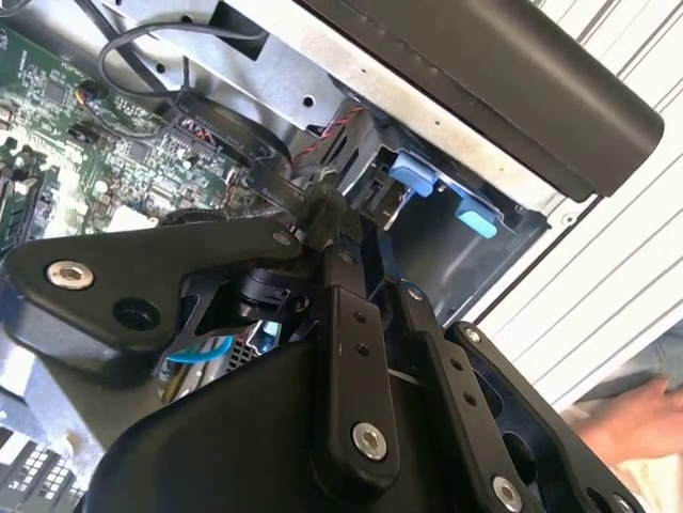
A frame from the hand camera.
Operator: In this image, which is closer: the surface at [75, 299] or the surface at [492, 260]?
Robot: the surface at [75, 299]
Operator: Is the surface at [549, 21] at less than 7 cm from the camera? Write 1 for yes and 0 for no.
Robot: 0
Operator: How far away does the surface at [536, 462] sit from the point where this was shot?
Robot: approx. 9.1 cm
